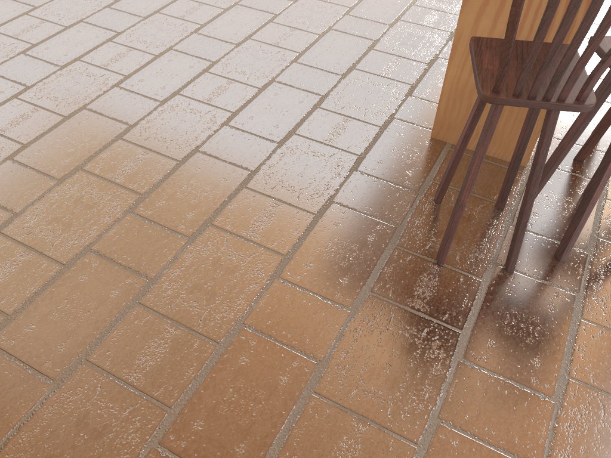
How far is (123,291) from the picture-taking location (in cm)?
223

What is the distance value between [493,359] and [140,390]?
1332 mm

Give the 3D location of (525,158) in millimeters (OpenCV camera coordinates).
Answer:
(1168, -372, 2810)

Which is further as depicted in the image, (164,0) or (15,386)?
(164,0)

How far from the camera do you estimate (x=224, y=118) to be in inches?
122

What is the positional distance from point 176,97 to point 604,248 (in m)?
2.48

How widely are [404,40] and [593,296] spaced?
2.29m

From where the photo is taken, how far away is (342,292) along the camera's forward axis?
2248mm

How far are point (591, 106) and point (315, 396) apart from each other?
1.37 metres

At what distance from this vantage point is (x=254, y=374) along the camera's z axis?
198cm

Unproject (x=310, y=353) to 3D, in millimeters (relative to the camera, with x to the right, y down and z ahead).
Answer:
(20, 481, 2046)

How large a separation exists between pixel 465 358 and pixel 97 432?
137 centimetres

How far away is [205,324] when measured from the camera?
213cm

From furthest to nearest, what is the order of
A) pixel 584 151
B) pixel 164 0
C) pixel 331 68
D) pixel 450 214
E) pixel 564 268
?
pixel 164 0 > pixel 331 68 > pixel 584 151 > pixel 450 214 > pixel 564 268

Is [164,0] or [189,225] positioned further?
[164,0]

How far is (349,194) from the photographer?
2669 millimetres

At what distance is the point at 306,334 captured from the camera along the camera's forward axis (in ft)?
6.89

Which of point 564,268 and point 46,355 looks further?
point 564,268

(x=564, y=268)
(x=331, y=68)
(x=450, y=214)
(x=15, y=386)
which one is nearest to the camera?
(x=15, y=386)

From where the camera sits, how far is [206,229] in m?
2.48

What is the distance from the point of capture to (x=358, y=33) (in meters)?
3.84

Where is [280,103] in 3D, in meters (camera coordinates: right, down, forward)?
(-0.15, -0.76, 3.21)

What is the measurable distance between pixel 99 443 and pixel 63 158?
1.62m
